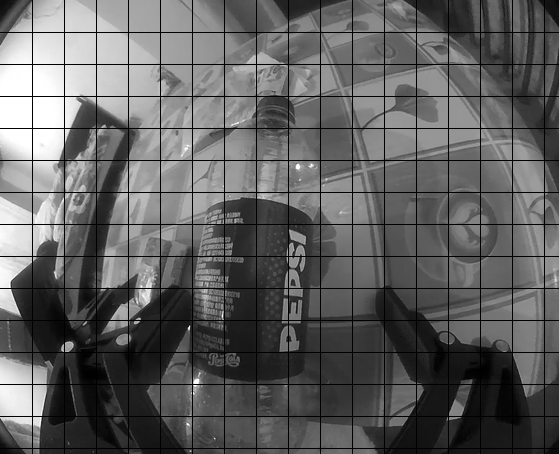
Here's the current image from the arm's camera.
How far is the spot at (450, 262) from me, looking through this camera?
Around 8.0 cm
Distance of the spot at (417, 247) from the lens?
Around 9.2 cm
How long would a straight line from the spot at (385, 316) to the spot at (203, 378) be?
Around 8.1 cm
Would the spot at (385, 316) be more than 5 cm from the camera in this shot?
Yes
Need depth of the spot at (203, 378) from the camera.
Around 7.2 cm
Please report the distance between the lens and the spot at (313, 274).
Around 11.7 cm
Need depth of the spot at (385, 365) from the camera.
Around 8.1 cm
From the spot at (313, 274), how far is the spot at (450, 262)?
Around 7.2 cm
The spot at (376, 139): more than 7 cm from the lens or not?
Yes
